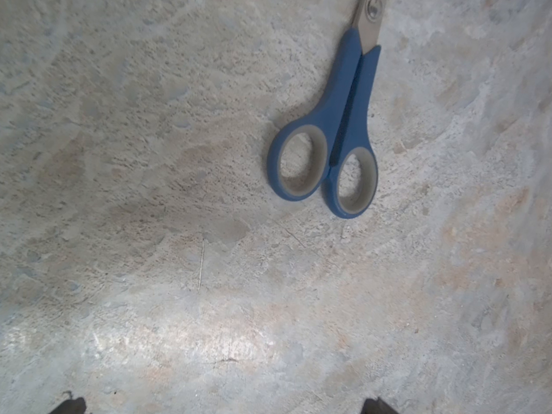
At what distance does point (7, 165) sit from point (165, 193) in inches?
2.26

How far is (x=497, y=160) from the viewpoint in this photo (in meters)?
0.232

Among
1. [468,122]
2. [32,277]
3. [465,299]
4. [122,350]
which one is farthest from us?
[465,299]

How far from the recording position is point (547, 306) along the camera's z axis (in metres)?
0.305

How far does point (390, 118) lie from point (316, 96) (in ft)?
0.164

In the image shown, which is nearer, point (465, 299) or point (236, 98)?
point (236, 98)

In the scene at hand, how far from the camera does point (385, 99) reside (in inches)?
7.00

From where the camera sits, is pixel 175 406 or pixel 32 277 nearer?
pixel 32 277

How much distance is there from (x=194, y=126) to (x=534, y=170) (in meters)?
0.254

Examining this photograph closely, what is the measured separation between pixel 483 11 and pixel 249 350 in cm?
22.1

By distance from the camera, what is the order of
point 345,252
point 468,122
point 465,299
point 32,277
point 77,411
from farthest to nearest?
point 465,299 > point 468,122 > point 345,252 > point 32,277 > point 77,411

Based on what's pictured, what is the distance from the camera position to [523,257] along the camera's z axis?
0.885ft

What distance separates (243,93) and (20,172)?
0.310ft

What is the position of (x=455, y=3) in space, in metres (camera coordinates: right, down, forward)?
(0.093, -0.101, 0.191)

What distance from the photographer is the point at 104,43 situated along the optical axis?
10.7 cm

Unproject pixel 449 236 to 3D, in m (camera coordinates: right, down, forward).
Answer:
(0.114, 0.020, 0.222)

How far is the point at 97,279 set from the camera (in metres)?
0.113

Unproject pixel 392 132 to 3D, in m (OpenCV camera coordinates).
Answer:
(0.062, -0.037, 0.184)

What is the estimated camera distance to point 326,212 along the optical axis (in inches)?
6.63

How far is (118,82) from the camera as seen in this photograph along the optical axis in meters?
0.111

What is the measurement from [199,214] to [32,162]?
0.219 feet

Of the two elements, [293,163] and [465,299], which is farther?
[465,299]

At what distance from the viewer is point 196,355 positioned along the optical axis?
14.0cm
